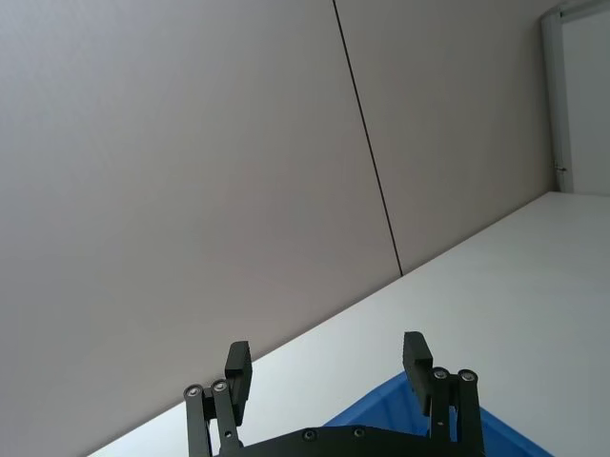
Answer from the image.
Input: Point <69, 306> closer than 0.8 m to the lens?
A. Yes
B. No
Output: A
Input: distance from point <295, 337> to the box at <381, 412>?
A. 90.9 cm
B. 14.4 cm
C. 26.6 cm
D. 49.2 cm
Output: C
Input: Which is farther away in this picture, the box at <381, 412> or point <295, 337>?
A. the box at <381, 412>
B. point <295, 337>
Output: B
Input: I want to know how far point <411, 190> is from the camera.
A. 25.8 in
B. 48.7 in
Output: A
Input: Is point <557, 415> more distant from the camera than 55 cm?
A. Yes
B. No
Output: B
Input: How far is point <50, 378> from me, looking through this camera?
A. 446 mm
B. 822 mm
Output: A
